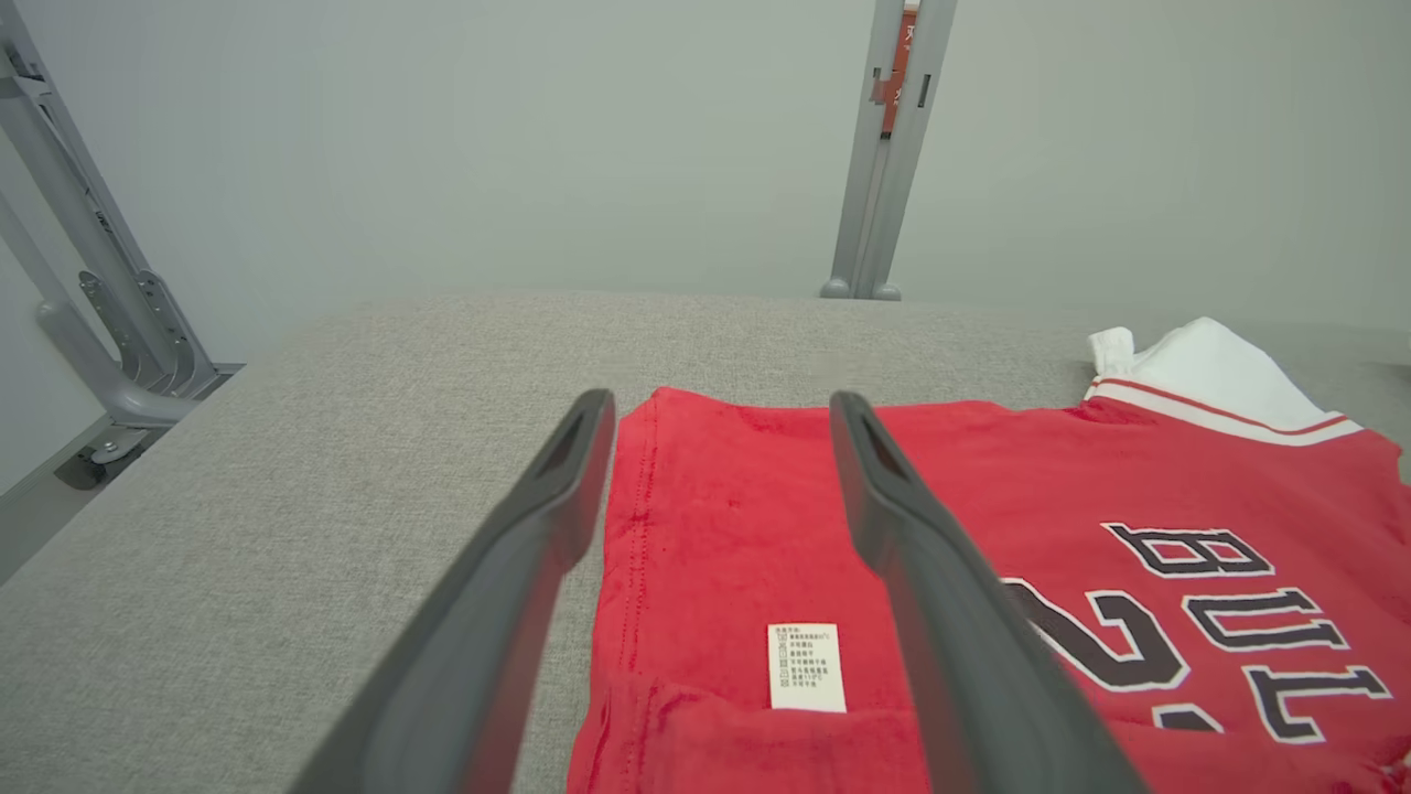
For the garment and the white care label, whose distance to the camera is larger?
The garment.
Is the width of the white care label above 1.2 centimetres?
Yes.
